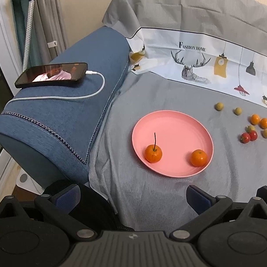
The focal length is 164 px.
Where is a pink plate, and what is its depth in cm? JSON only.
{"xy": [173, 122], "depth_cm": 43.1}
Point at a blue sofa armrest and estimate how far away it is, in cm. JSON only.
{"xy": [68, 122], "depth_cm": 26.8}
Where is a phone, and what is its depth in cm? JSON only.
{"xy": [50, 74], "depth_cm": 28.9}
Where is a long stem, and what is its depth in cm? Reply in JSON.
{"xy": [155, 141], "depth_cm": 39.3}
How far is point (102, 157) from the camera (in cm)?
35.3
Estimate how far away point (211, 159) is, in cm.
37.4
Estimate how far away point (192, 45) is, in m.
0.588
